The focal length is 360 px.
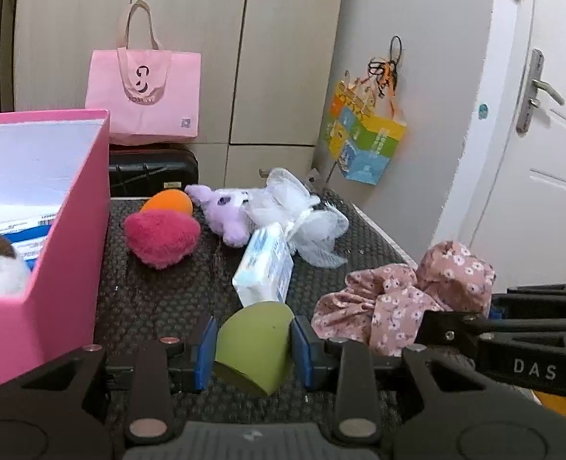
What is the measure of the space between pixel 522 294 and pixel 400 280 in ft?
0.273

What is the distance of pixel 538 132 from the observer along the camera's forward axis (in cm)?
74.2

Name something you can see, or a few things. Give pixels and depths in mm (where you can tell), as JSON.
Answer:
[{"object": "green sponge", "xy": [254, 345], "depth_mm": 139}, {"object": "white mesh pouf", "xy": [303, 215]}, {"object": "tissue pack", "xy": [265, 266], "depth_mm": 252}, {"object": "white door", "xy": [556, 113]}, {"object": "magenta heart plush", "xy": [162, 237], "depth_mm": 275}, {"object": "purple plush", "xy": [222, 209], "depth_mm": 337}]

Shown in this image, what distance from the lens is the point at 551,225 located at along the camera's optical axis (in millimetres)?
933

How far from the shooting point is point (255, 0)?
0.950m

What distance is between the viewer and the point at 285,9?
1.007 meters

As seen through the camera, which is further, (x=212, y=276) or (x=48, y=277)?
(x=212, y=276)

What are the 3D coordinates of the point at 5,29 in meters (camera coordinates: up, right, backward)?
(0.668, -0.871, -0.750)

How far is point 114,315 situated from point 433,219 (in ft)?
2.493

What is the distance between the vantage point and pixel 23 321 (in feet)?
0.274

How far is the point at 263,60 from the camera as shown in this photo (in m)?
1.070

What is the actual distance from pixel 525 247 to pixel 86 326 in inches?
45.93

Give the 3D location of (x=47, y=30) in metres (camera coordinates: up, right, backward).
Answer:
(0.576, -0.643, -0.724)

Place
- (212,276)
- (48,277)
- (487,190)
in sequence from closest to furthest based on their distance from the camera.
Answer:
(48,277)
(212,276)
(487,190)

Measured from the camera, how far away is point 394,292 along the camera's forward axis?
192 mm

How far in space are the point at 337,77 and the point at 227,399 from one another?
1.200 meters

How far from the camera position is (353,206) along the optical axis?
1.547 feet

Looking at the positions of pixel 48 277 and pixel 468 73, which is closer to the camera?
pixel 48 277
